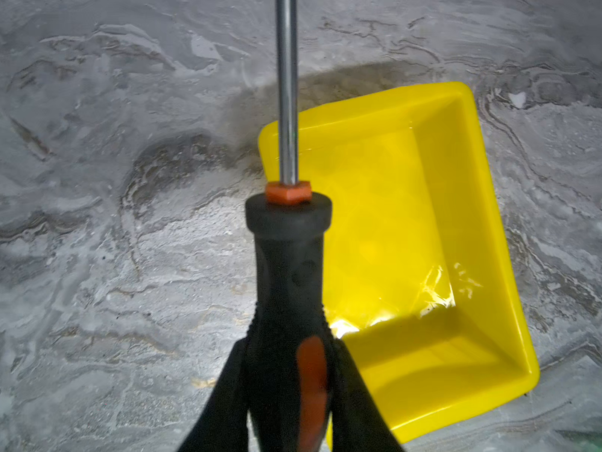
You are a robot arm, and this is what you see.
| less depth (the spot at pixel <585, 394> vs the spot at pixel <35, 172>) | the spot at pixel <35, 172> |
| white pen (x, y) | not visible |
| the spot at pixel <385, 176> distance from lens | 0.27 m |
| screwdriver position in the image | <286, 250> |
